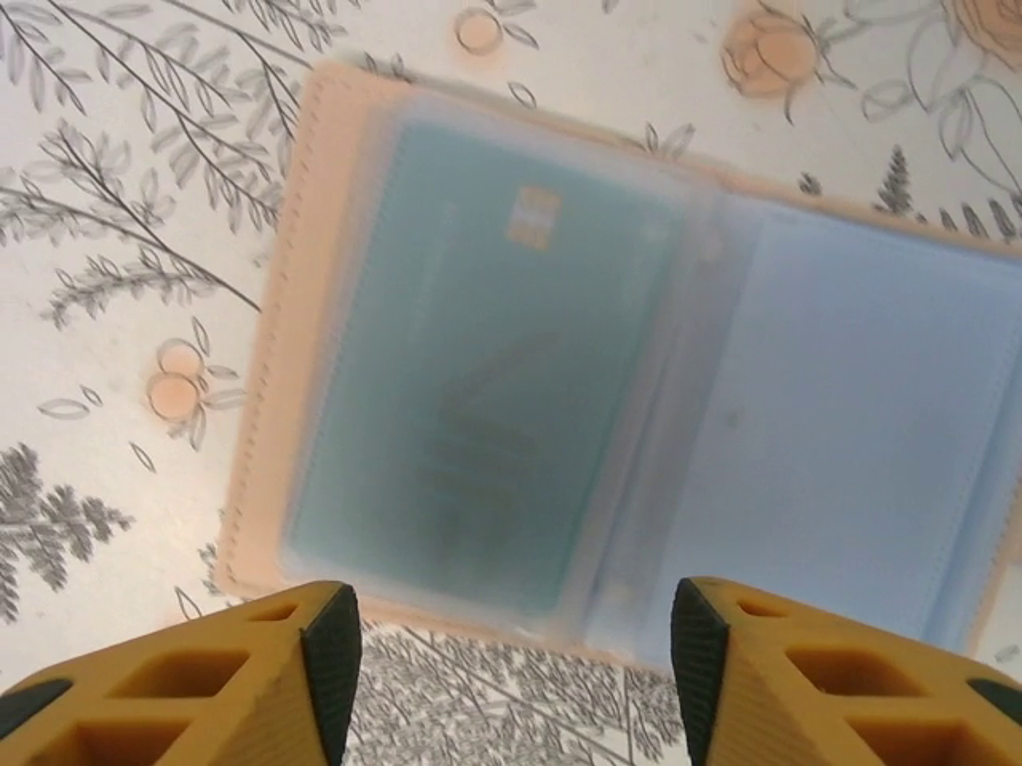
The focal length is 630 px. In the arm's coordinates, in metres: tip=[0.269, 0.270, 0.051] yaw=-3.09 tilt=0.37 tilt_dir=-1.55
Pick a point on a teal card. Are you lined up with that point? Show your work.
Teal card: pixel (457, 415)
Spot straight below the gripper: (513, 537)
Offset right in the image ≈ -0.012 m
Offset up in the image ≈ 0.025 m
Image right, in the arm's axes = (cos(yaw), sin(yaw)) = (cos(-3.09), sin(-3.09)) = (-0.999, -0.052)
Image up, in the arm's axes = (-sin(yaw), cos(yaw)) = (0.052, -0.999)
Move = offset right · image right + offset up · image up = -0.012 · (-0.999, -0.052) + 0.025 · (0.052, -0.999) = (0.013, -0.024) m
Target = tip + move = (0.269, 0.270) + (0.013, -0.024) = (0.282, 0.246) m
Distance to move = √(0.013² + (-0.024)²) = 0.027 m
Lined up (within 0.02 m)? 0.027 ≥ 0.02, so no
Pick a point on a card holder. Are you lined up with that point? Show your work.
Card holder: pixel (832, 399)
Spot straight below the gripper: (513, 537)
Offset right in the image ≈ 0.064 m
Offset up in the image ≈ 0.027 m
Image right, in the arm's axes = (cos(yaw), sin(yaw)) = (cos(-3.09), sin(-3.09)) = (-0.999, -0.052)
Image up, in the arm's axes = (-sin(yaw), cos(yaw)) = (0.052, -0.999)
Move = offset right · image right + offset up · image up = 0.064 · (-0.999, -0.052) + 0.027 · (0.052, -0.999) = (-0.063, -0.030) m
Target = tip + move = (0.269, 0.270) + (-0.063, -0.030) = (0.206, 0.240) m
Distance to move = √((-0.063)² + (-0.030)²) = 0.070 m
Lined up (within 0.02 m)? 0.070 ≥ 0.02, so no
